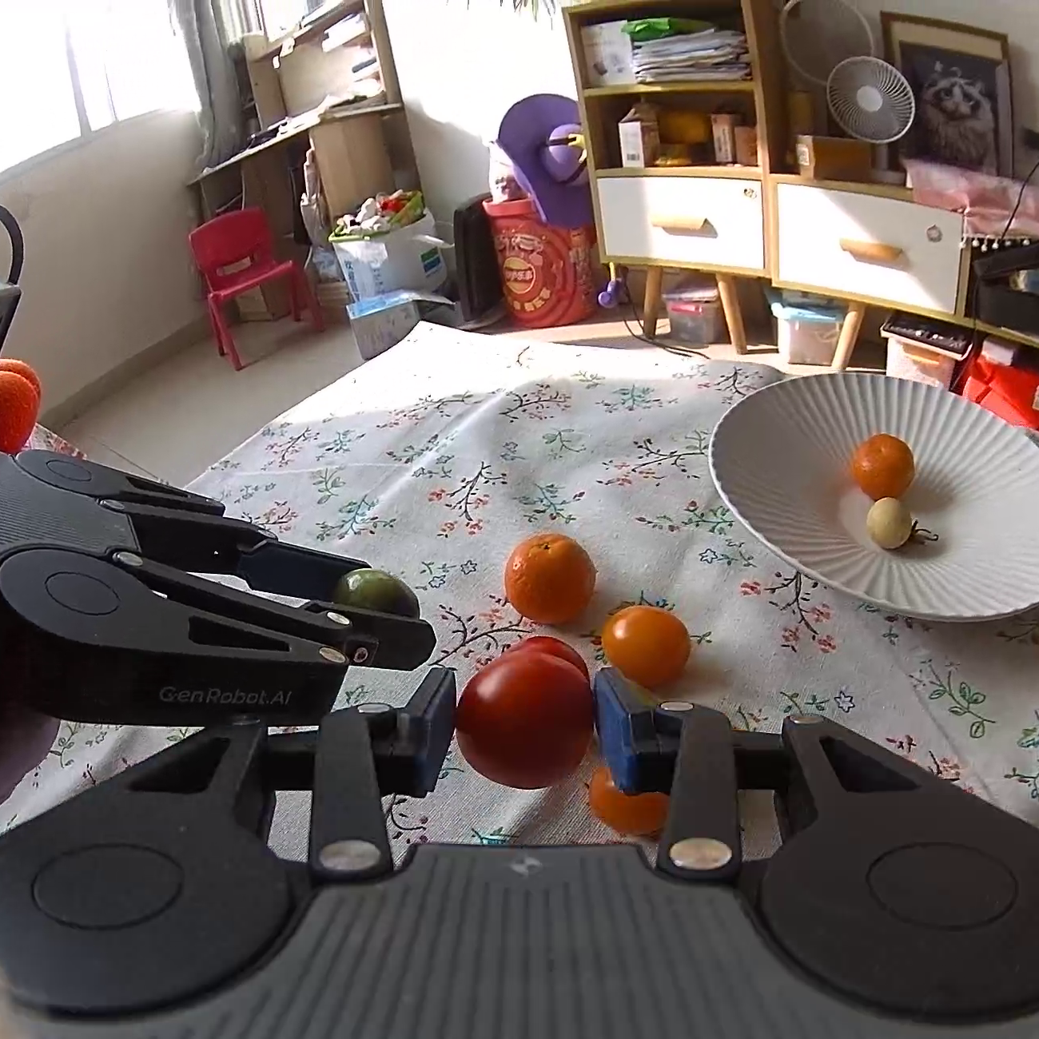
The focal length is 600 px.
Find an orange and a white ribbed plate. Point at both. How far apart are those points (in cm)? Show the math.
Orange: pixel (548, 575), depth ≈ 26.0 cm
White ribbed plate: pixel (1001, 510), depth ≈ 24.6 cm
Difference in the image plane ≈ 25.0 cm
Depth difference = 26.0 − 24.6 = 1.4 cm
Straight-line distance = √(difference in the image plane² + depth difference²) = √(25.0² + 1.4²) = 25.0 cm
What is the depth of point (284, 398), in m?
1.437
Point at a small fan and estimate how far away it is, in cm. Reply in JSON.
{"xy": [872, 99], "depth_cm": 73.6}
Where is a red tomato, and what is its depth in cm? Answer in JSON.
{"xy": [526, 716], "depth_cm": 12.4}
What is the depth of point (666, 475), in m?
0.345
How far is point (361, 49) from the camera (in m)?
1.407
